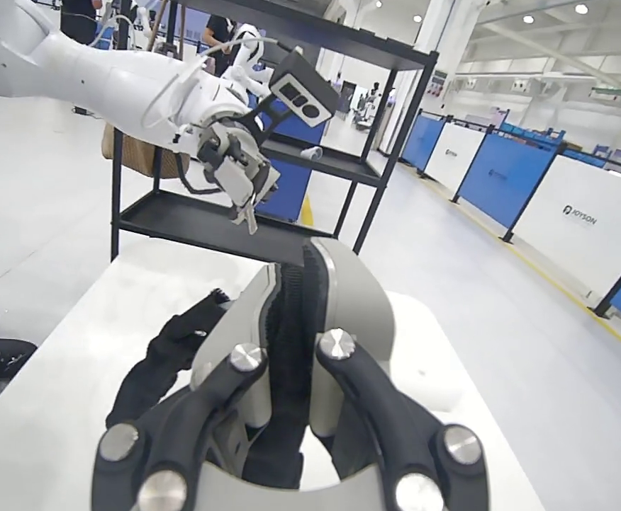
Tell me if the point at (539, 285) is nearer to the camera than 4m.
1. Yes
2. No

1.

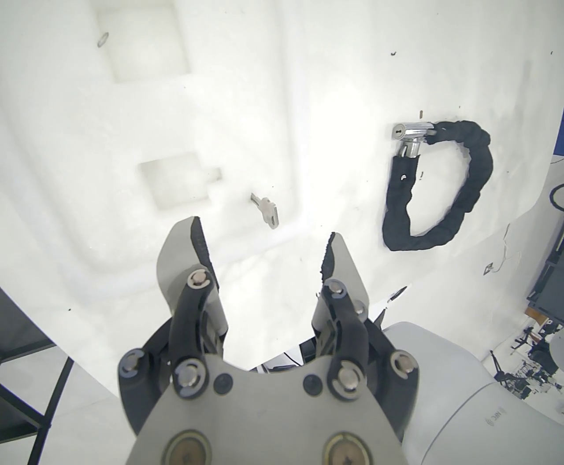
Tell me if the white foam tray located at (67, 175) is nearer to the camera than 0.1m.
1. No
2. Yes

1.

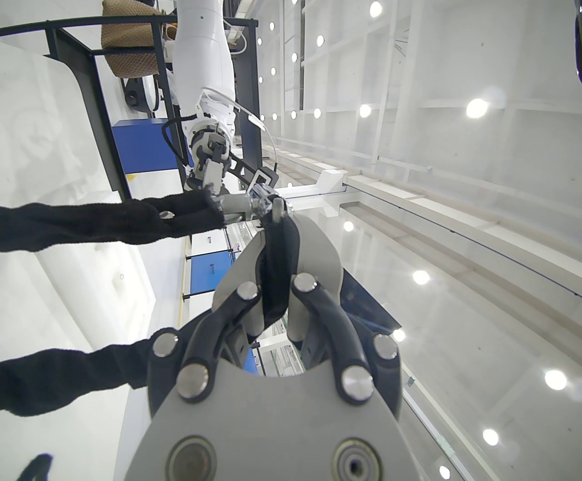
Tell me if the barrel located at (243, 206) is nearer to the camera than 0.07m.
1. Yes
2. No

2.

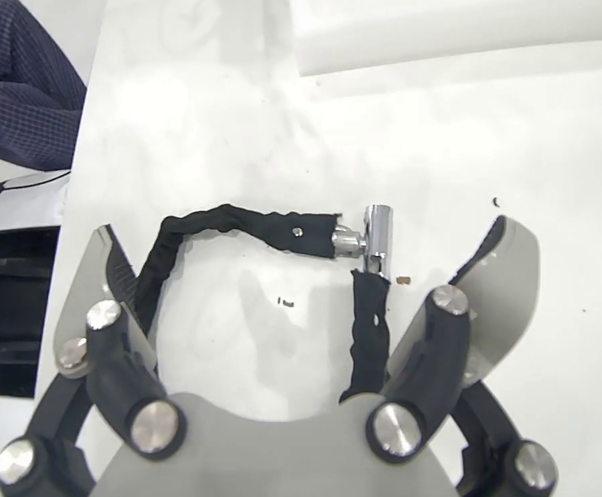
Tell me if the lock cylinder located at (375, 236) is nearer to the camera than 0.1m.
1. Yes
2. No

2.

